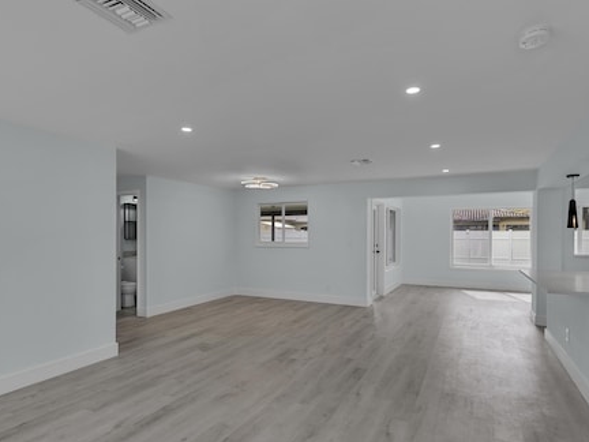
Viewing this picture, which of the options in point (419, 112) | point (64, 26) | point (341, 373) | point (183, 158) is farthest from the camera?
point (183, 158)

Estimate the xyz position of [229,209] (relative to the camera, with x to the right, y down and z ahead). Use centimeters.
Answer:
(-145, -25, 804)

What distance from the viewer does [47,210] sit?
3511mm

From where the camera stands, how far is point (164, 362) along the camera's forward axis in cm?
387

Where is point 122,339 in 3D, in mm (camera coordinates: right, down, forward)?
(-2322, 1595, 4771)

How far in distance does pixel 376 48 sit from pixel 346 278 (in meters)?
5.48

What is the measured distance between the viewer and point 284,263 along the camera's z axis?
7602 mm

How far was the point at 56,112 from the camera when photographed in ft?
9.82

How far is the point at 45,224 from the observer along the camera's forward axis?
3497mm

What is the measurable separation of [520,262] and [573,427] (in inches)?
279

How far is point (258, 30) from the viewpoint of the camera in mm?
1770

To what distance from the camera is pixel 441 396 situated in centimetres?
304

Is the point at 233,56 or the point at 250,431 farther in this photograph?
the point at 250,431

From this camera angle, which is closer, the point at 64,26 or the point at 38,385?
the point at 64,26

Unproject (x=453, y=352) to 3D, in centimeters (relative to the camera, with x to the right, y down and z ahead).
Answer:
(188, 156, 417)

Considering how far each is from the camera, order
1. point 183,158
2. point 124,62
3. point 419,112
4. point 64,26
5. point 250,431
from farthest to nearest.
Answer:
1. point 183,158
2. point 419,112
3. point 250,431
4. point 124,62
5. point 64,26

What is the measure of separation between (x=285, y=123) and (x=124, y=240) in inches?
218

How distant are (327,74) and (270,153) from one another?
2224mm

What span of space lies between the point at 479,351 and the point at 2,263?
5028mm

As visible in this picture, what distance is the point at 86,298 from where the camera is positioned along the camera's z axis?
3.83 metres

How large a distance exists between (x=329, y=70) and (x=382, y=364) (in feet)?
9.96

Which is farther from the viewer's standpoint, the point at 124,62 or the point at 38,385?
the point at 38,385

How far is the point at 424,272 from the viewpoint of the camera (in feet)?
31.2
